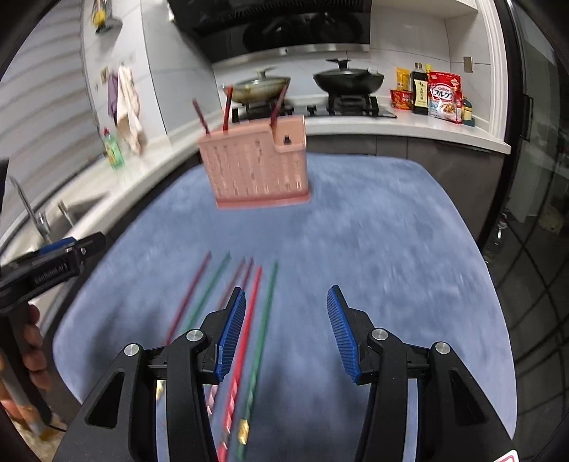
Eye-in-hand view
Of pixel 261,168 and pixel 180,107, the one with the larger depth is pixel 180,107.
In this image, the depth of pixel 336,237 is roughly 31 cm.
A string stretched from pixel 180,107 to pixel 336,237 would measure 97 cm.
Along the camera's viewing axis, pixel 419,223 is 31 cm out.
